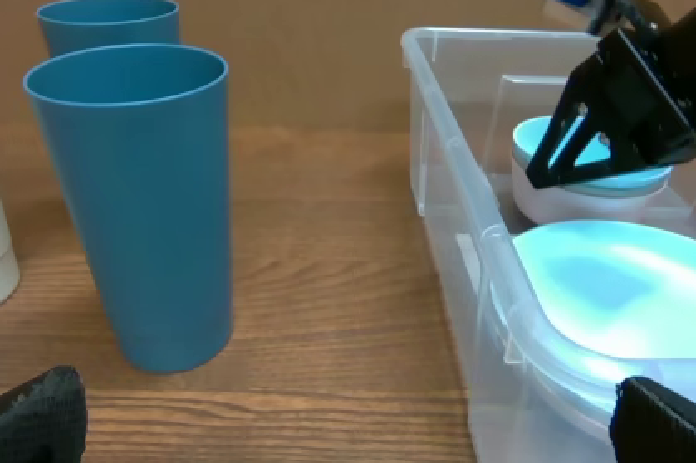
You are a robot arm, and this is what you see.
As seen in the picture, which way should the gripper move horizontally to make room between itself and the dark blue cup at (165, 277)? Answer: right
Is 80mm forward too far, in the sense that the gripper's fingertips would go past the dark blue cup? (yes/no) Answer: No
